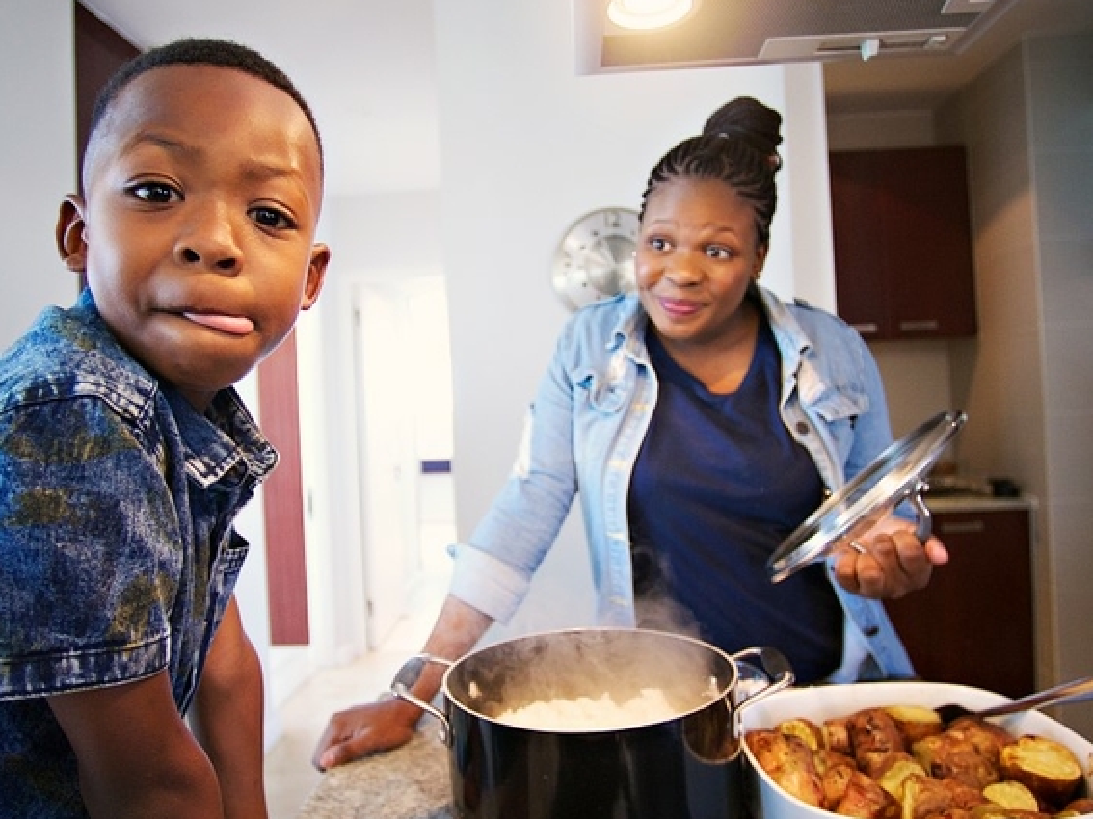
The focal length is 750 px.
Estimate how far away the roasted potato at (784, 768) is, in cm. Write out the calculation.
Endpoints: (747, 733), (821, 806)
Real size ≈ 8.2 cm
Size in the image = sqrt((821 - 747)^2 + (806 - 733)^2) = 104 px
Depth = focal length * real size / size in the image = 750 * 8.2 / 104 = 59.1 cm
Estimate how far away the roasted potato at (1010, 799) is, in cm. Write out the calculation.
Endpoints: (981, 792), (1039, 808)
Real size ≈ 4.4 cm
Size in the image = sqrt((1039 - 981)^2 + (808 - 792)^2) = 60 px
Depth = focal length * real size / size in the image = 750 * 4.4 / 60 = 55.0 cm
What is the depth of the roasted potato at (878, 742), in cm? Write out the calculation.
Endpoints: (852, 714), (876, 776)
Real size ≈ 5.8 cm
Size in the image = sqrt((876 - 852)^2 + (776 - 714)^2) = 66 px
Depth = focal length * real size / size in the image = 750 * 5.8 / 66 = 65.9 cm
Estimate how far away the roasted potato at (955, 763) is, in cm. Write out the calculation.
Endpoints: (912, 752), (997, 763)
Real size ≈ 6.8 cm
Size in the image = sqrt((997 - 912)^2 + (763 - 752)^2) = 86 px
Depth = focal length * real size / size in the image = 750 * 6.8 / 86 = 59.3 cm
